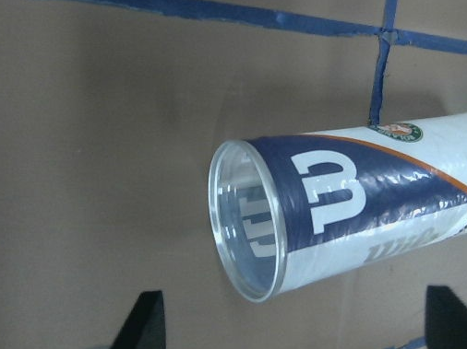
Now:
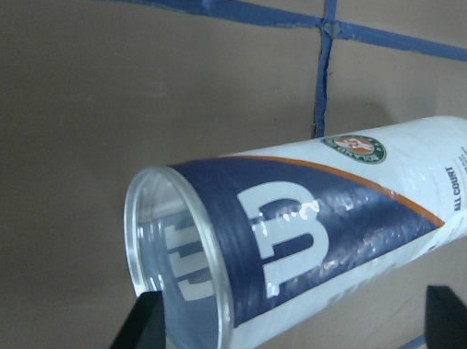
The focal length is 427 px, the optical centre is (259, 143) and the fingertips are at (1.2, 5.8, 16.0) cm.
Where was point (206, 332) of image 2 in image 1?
[267, 274]
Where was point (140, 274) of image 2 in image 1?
[218, 223]
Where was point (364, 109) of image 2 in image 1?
[419, 105]
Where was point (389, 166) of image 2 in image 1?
[425, 144]
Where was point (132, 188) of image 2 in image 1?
[216, 156]
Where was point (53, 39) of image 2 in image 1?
[164, 50]
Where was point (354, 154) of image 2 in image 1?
[393, 134]
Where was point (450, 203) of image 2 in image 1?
out of view
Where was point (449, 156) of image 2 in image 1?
out of view
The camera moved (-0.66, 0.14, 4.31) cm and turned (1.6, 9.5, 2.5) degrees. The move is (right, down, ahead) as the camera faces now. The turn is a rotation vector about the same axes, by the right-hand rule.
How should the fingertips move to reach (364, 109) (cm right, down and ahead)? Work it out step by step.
Same point in image 1: (419, 105)
Lens distortion: small
Corrected for the turn = (419, 105) rotated by (-1.6, -9.5, -2.5) degrees = (341, 113)
Disparity in x = 341 - 364 = -23 px
Pixels from centre = 341 - 259 = 82 px
Depth = (focal length × move right - pixels from centre × move ahead) / disparity = (427 × (-0.66) - 82 × 4.31) / (-23) = (-281.82 - 353.42) / (-23) = -635.24 / (-23) = 27.6 cm
Right of the camera = (x - centre x) × depth / focal length = (364 - 259) × 27.6 / 427 = 6.8 cm
Down from the camera = (y - centre y) × depth / focal length = (109 - 143) × 27.6 / 427 = -2.2 cm
Offset = (right, down, depth) - fingertips = (6.8, -2.2, 27.6) - (1.2, 5.8, 16.0) = (5.6, -8.0, 11.6) cm
Between the fingers? no
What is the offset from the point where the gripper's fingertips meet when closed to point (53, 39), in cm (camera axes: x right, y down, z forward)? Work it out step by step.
Same point in image 1: (164, 50)
Lens distortion: small
Corrected for the turn = (164, 50) rotated by (-1.6, -9.5, -2.5) degrees = (83, 64)
Disparity in x = 83 - 53 = 30 px
Pixels from centre = 83 - 259 = -176 px
Depth = (focal length × move right - pixels from centre × move ahead) / disparity = (427 × (-0.66) - (-176) × 4.31) / 30 = (-281.82 - (-758.56)) / 30 = 476.74 / 30 = 15.9 cm
Right of the camera = (x - centre x) × depth / focal length = (53 - 259) × 15.9 / 427 = -7.7 cm
Down from the camera = (y - centre y) × depth / focal length = (39 - 143) × 15.9 / 427 = -3.9 cm
Offset = (right, down, depth) - fingertips = (-7.7, -3.9, 15.9) - (1.2, 5.8, 16.0) = (-8.9, -9.7, -0.1) cm
Between the fingers? no
